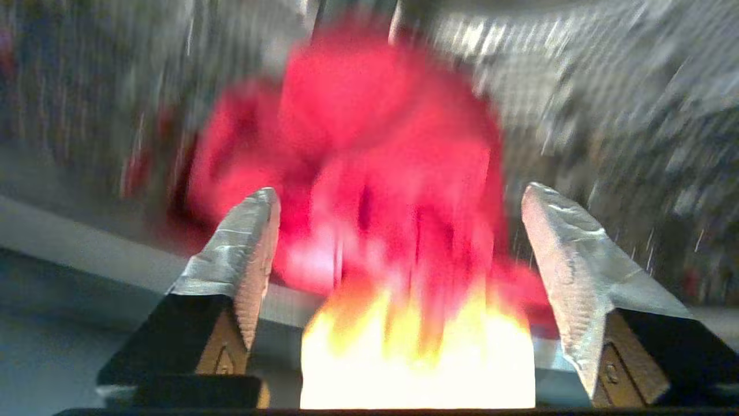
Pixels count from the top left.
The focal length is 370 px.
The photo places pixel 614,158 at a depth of 314 mm.
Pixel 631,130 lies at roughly 316 mm from the camera.
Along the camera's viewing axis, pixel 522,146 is 365 mm out.
